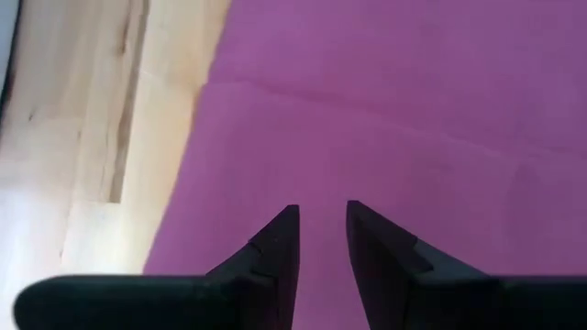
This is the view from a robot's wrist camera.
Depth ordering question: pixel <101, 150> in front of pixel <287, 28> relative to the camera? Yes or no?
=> No
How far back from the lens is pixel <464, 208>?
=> About 12.8 cm
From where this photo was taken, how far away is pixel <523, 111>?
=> About 12.5 cm
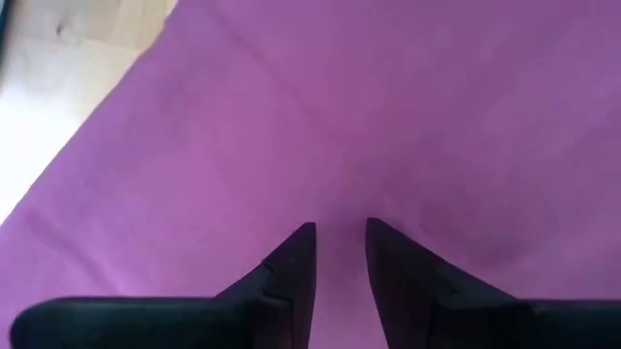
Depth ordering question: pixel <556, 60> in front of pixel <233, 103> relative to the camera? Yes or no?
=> Yes
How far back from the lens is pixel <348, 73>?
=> About 11.8 cm
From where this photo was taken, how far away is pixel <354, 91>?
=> About 11.7 cm
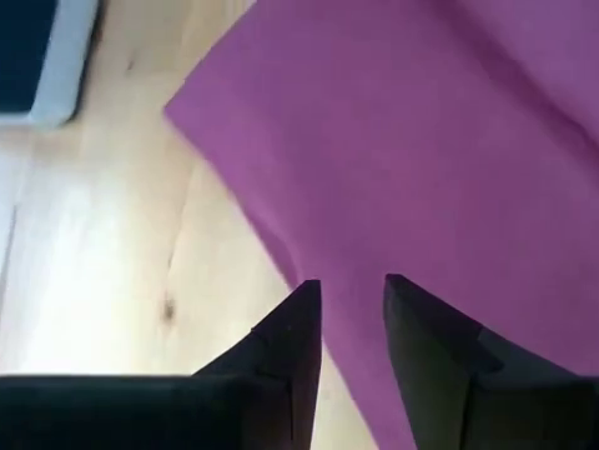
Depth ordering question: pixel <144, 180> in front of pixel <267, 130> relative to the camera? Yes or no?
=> No
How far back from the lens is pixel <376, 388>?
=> About 15.1 cm
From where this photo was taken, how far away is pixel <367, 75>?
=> About 16.5 cm
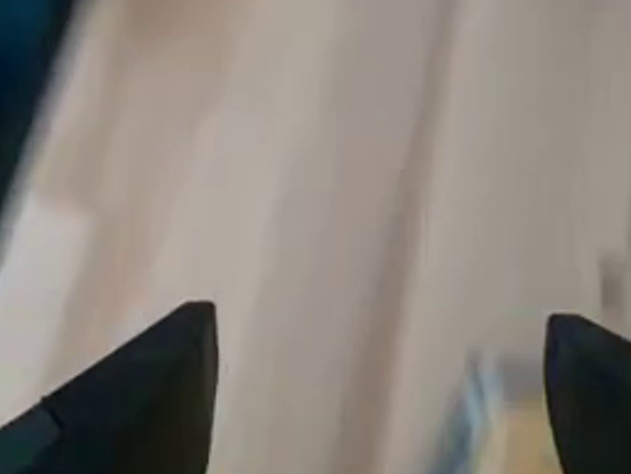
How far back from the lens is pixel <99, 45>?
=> About 27.1 cm
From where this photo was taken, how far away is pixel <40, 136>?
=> About 26.7 cm
